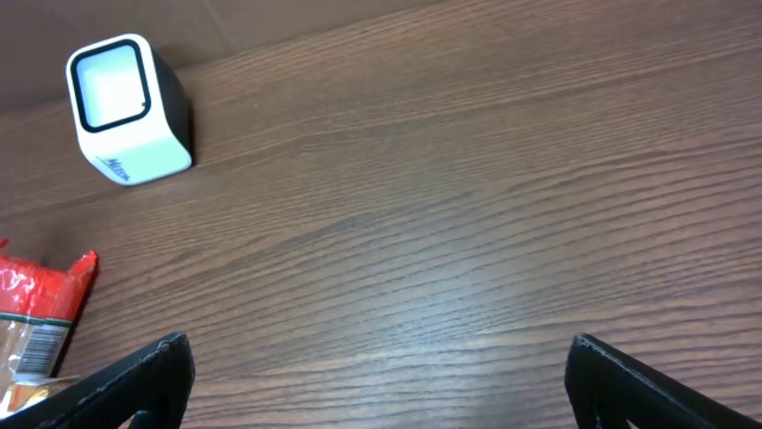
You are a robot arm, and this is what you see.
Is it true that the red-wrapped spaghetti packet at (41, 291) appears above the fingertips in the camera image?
Yes.
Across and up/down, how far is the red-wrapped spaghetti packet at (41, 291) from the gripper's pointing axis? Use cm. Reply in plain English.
The in-plane displacement from the gripper axis to the red-wrapped spaghetti packet at (41, 291) amounts to 29.5 centimetres to the left and 13.0 centimetres down.
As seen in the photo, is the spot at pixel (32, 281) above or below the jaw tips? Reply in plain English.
The spot at pixel (32, 281) appears above the jaw tips in the photo.
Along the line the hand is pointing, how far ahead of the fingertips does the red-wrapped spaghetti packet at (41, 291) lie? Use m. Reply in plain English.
The approach-axis offset between the TCP and the red-wrapped spaghetti packet at (41, 291) is 0.201 metres.
